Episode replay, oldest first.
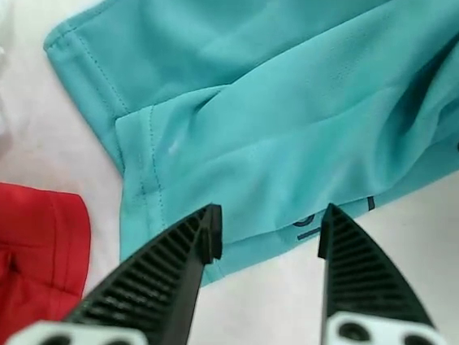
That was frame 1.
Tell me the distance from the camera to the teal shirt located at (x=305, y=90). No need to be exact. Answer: The depth at the teal shirt located at (x=305, y=90) is 17 centimetres.
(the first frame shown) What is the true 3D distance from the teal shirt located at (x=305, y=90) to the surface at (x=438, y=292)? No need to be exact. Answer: Straight-line distance, the teal shirt located at (x=305, y=90) to the surface at (x=438, y=292): 12 centimetres.
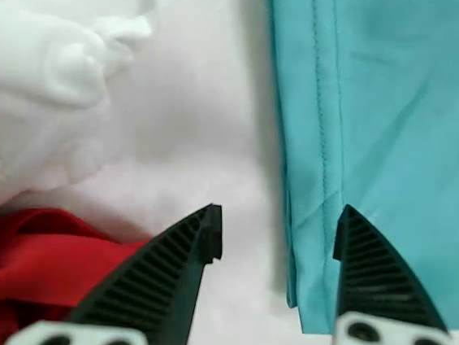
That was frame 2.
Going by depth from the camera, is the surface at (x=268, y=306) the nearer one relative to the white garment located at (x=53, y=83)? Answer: no
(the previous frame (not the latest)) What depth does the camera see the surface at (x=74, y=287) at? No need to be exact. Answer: The camera is separated from the surface at (x=74, y=287) by 20 centimetres.
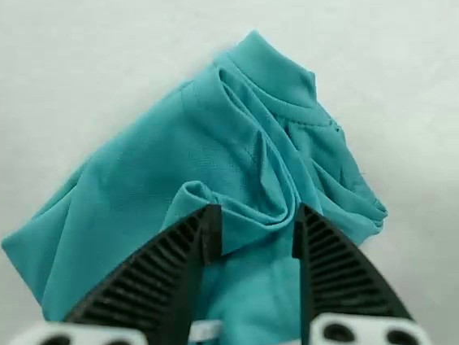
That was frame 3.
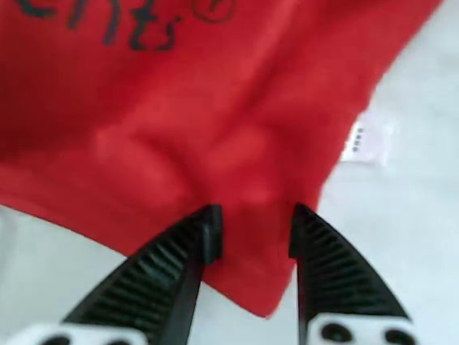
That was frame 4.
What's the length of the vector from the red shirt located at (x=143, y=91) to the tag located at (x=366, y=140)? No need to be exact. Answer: The 3D distance between the red shirt located at (x=143, y=91) and the tag located at (x=366, y=140) comes to 8 centimetres.
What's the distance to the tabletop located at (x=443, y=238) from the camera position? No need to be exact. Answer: The estimated depth of the tabletop located at (x=443, y=238) from the camera is 13 centimetres.
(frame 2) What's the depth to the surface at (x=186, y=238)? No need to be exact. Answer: Looking through the camera, the surface at (x=186, y=238) is about 11 centimetres away.
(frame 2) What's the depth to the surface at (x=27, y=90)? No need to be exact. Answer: The depth of the surface at (x=27, y=90) is 10 centimetres.
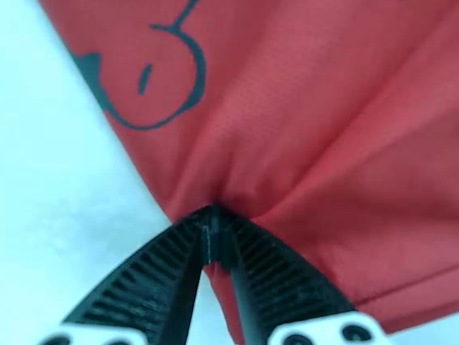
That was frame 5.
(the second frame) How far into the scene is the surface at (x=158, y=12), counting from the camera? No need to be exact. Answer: The surface at (x=158, y=12) lies at roughly 12 centimetres from the camera.
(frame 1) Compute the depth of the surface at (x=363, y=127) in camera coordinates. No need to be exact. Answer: The surface at (x=363, y=127) sits 17 centimetres from the camera.
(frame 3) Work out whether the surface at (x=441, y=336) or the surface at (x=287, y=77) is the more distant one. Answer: Between the surface at (x=441, y=336) and the surface at (x=287, y=77), the object deeper in the scene is the surface at (x=441, y=336).
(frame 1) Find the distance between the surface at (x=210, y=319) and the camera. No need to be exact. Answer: The depth at the surface at (x=210, y=319) is 20 centimetres.
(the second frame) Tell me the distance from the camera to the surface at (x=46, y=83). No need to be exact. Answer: The surface at (x=46, y=83) appears at a camera distance of 10 centimetres.
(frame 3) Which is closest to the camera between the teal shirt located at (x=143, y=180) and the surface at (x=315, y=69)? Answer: Of the teal shirt located at (x=143, y=180) and the surface at (x=315, y=69), the one in front from the camera's view is the teal shirt located at (x=143, y=180).
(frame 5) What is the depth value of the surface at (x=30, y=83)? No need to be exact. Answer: Measured from the camera, the surface at (x=30, y=83) is 11 centimetres away.
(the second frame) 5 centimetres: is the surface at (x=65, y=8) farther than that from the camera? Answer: yes
